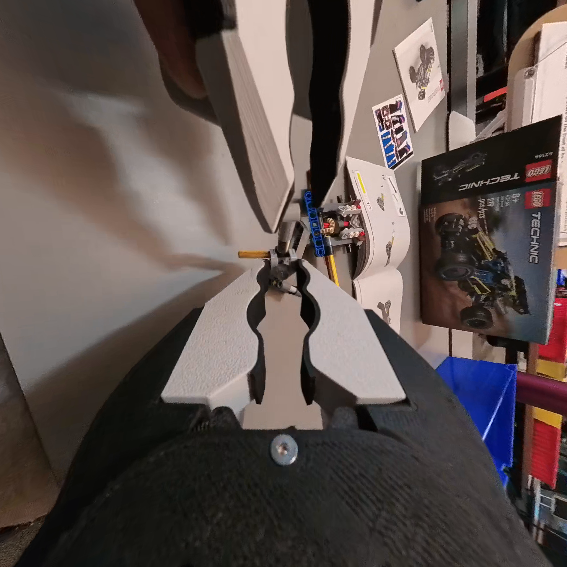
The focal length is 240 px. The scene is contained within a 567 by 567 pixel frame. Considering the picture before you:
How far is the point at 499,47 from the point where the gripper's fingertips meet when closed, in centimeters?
229.2

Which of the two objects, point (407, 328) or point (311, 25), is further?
point (407, 328)

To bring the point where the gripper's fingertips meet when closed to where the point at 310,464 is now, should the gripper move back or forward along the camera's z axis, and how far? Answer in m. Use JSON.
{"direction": "back", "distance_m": 0.105}

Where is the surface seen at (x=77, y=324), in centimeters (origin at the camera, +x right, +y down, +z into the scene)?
(-10.7, 2.1, 12.3)

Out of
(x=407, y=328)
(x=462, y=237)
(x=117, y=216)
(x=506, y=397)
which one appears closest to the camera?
(x=117, y=216)

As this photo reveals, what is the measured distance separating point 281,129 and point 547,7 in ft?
6.820

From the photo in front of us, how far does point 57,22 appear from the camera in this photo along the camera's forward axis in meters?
0.112

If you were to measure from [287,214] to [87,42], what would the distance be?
0.439 ft

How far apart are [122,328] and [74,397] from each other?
0.040 m

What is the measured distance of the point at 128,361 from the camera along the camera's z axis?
13.9 centimetres

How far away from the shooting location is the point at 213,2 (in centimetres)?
5.3

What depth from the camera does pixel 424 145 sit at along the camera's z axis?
0.367 metres

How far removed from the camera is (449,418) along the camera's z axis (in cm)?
5.9

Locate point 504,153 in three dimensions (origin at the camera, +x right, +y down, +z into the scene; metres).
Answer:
(0.266, -0.156, 0.287)

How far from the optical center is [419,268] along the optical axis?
38.5 cm

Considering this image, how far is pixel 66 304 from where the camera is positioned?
0.120m

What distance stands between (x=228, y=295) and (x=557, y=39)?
52.9 centimetres

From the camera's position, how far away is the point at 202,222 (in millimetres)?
161

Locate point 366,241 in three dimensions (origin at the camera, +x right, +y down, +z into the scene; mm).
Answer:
(87, -44, 249)

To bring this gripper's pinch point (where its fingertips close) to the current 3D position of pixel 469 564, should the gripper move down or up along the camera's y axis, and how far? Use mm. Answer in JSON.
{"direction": "down", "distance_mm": 58}

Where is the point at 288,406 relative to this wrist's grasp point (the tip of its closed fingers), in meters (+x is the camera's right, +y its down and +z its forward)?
(0.005, 0.128, 0.068)

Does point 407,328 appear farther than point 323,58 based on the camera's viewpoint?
Yes

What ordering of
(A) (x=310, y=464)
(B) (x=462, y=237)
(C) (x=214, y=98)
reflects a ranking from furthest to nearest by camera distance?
(B) (x=462, y=237) > (C) (x=214, y=98) > (A) (x=310, y=464)

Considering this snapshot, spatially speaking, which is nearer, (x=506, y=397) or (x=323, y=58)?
(x=323, y=58)

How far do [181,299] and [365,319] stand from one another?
11.8 cm

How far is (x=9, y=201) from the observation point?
0.106 m

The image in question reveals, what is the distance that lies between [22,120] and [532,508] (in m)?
5.317
